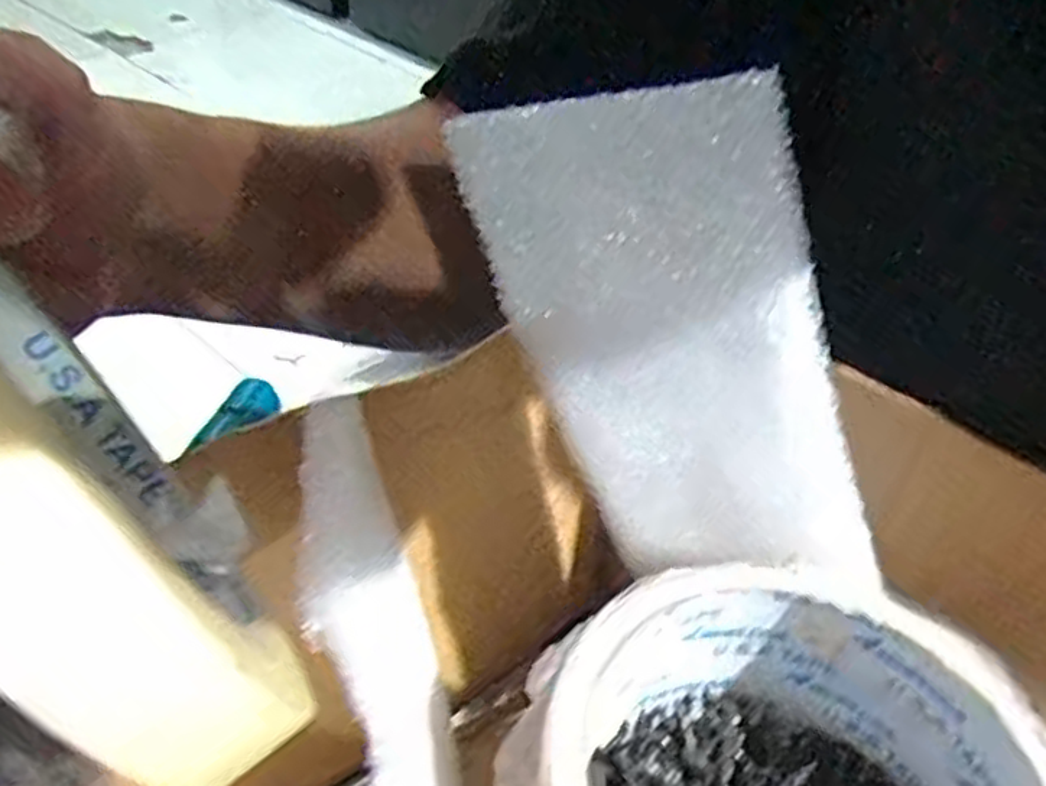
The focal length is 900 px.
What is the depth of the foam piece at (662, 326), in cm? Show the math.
Opposite edges: (615, 93), (712, 565)
Physical span: about 9.8 cm
Span in the image = sqrt((712 - 615)^2 + (565 - 93)^2) = 482 px
Depth = focal length * physical span / span in the image = 900 * 9.8 / 482 = 18.3 cm
